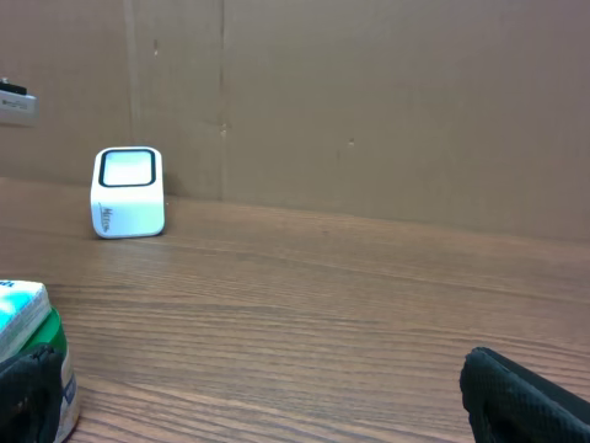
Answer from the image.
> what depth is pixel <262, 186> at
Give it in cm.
63.2
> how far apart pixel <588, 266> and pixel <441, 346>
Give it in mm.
309
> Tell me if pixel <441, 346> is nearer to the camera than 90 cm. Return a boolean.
true
